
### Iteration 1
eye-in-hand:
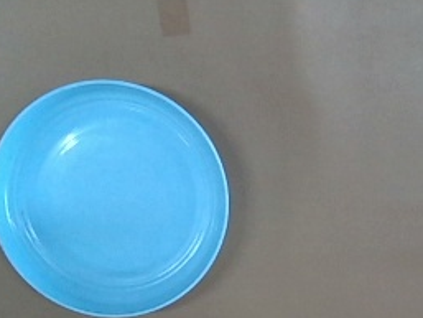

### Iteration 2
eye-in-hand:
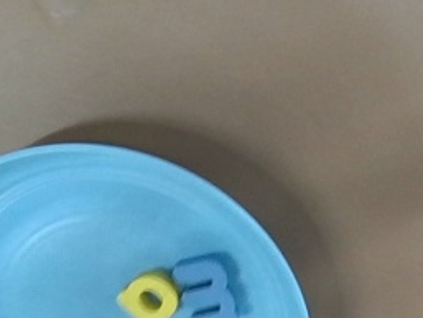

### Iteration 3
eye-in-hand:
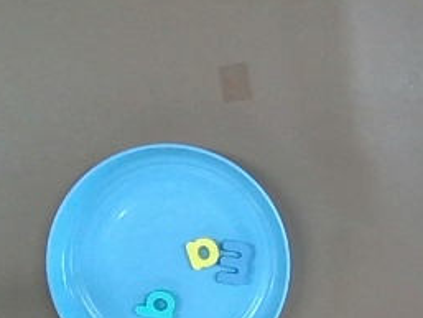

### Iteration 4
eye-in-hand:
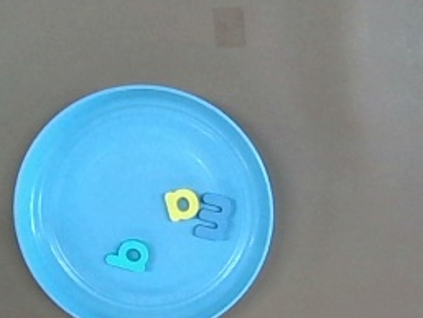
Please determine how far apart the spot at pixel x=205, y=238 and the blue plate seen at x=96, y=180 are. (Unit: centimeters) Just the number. 9.7
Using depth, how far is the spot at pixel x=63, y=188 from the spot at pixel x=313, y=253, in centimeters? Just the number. 20.9
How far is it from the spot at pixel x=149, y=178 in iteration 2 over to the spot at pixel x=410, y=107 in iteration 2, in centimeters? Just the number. 11.6
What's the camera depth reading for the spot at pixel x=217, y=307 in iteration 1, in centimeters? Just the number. 56.2
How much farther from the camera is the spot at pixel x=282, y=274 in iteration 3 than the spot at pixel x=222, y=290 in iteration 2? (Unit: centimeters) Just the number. 22.5
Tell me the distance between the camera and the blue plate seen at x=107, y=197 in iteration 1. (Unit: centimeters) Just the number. 55.8
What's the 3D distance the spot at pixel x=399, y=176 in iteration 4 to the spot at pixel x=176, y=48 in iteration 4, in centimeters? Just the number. 20.9
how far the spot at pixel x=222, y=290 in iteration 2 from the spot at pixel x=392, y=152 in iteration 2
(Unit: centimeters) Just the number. 10.0
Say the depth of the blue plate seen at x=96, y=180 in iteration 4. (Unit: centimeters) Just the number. 51.9
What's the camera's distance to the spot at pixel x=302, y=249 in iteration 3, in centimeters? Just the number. 53.7
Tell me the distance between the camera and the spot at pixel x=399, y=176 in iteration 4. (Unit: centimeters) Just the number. 52.8
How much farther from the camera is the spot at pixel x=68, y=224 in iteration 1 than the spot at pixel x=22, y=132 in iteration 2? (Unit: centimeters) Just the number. 26.3
